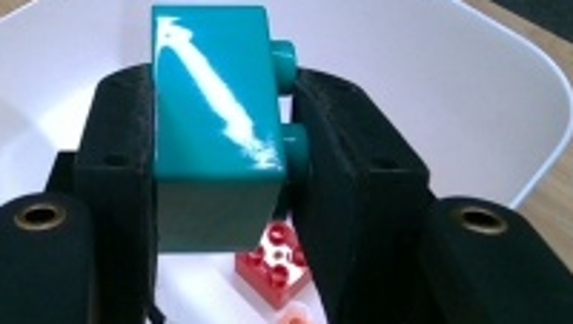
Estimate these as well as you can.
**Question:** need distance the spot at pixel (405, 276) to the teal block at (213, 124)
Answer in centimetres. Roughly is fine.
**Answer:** 4 cm

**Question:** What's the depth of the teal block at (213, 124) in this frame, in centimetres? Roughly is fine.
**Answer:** 10 cm

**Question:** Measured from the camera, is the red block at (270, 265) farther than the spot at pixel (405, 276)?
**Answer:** yes

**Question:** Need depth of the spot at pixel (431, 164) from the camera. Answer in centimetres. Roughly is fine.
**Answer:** 31 cm

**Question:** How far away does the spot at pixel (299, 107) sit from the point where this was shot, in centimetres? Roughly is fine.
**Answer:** 11 cm

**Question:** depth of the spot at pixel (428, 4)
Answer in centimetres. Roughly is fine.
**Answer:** 26 cm

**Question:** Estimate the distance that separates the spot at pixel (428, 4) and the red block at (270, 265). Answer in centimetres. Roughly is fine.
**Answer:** 14 cm

